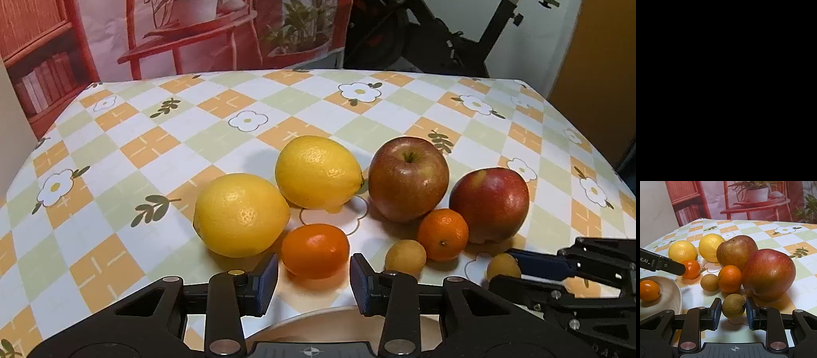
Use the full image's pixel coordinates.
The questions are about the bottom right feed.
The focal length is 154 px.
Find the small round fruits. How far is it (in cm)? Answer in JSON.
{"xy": [733, 306], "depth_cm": 14.0}
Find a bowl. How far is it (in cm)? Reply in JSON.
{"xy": [673, 291], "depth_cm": 21.7}
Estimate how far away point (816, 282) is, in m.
0.191
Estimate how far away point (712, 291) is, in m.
0.226
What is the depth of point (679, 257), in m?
0.284
